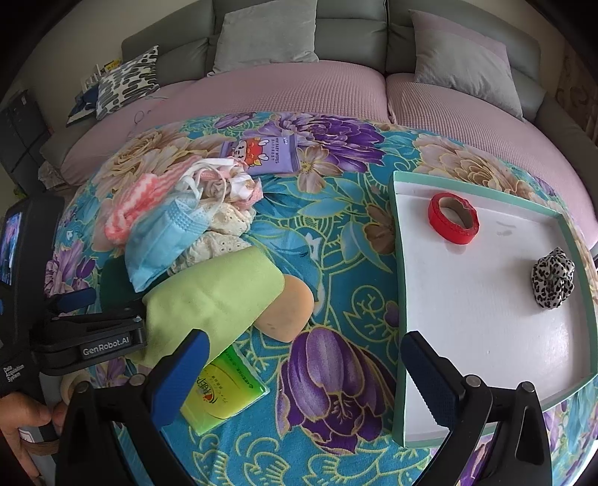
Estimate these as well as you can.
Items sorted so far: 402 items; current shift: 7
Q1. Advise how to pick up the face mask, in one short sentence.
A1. Pinch it gently by an edge or ear loop and lift slowly so it doesn't drag the items around it.

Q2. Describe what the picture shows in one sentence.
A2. A table with a floral cloth holds a pile of cloths, a face mask and soft packs beside a shallow tray with a few items in it, with gripper jaws in the foreground and a sofa behind.

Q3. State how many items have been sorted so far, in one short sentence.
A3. So far, 402 items have been sorted.

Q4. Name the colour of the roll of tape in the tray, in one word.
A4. Red

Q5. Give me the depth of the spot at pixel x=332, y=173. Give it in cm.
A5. 24.5 cm.

